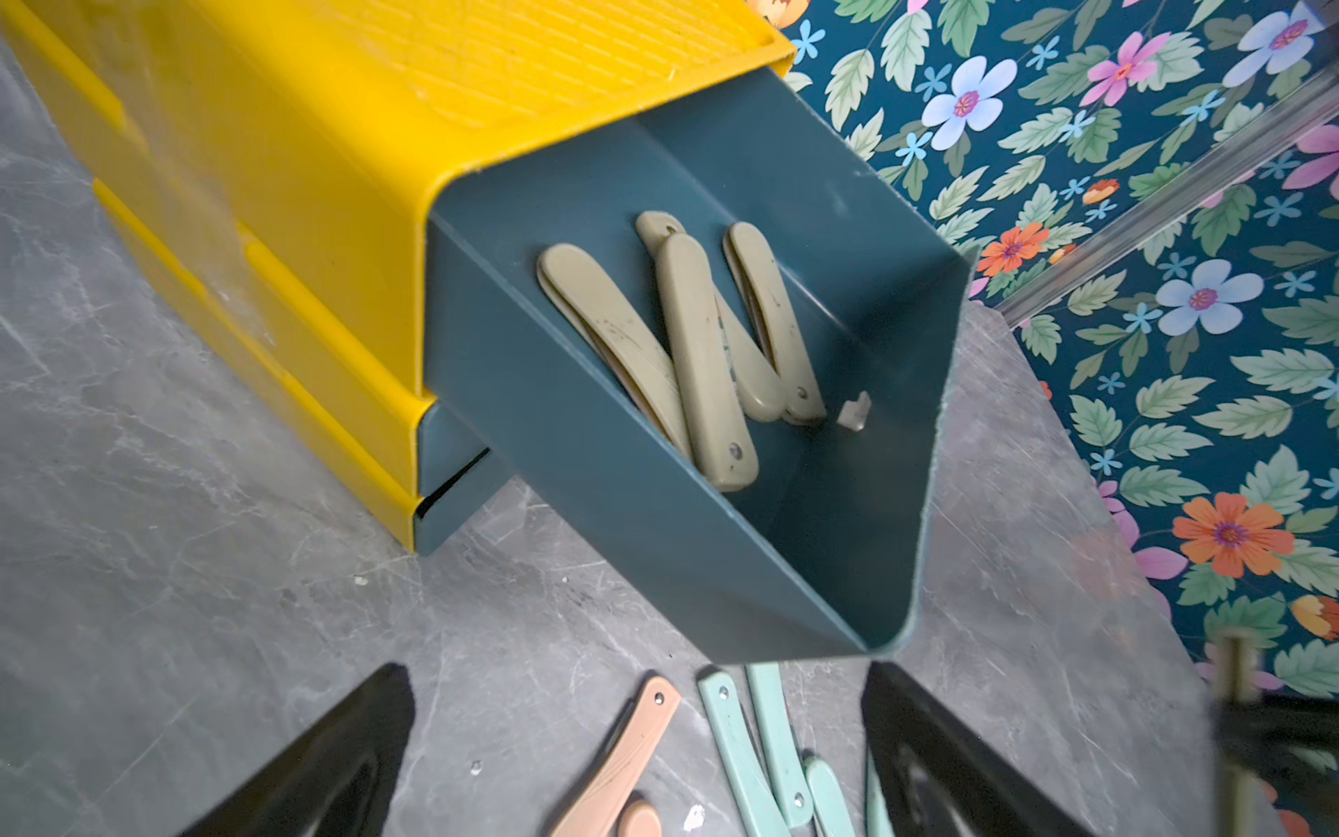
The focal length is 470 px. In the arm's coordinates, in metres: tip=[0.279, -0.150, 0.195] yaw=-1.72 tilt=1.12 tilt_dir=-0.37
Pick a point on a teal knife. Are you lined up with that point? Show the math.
Teal knife: pixel (778, 716)
Where the gripper would land if lowered straight down: (499, 732)
Offset right in the picture ~ 0.165 m
Offset up in the picture ~ 0.010 m
Picture right, in the arm's axes = (cos(yaw), sin(yaw)) = (cos(-1.72), sin(-1.72)) = (-0.149, -0.989)
Picture up, in the arm's axes = (-sin(yaw), cos(yaw)) = (0.989, -0.149)
Move = offset right * picture right + offset up * picture up = 0.165 * (-0.149, -0.989) + 0.010 * (0.989, -0.149) = (-0.015, -0.165) m
Target = tip + move = (0.279, -0.150) + (-0.015, -0.165) = (0.264, -0.315) m
Length of the move = sqrt((-0.015)**2 + (-0.165)**2) = 0.166 m
Lined up (within 0.02 m)? 0.166 >= 0.02, so no
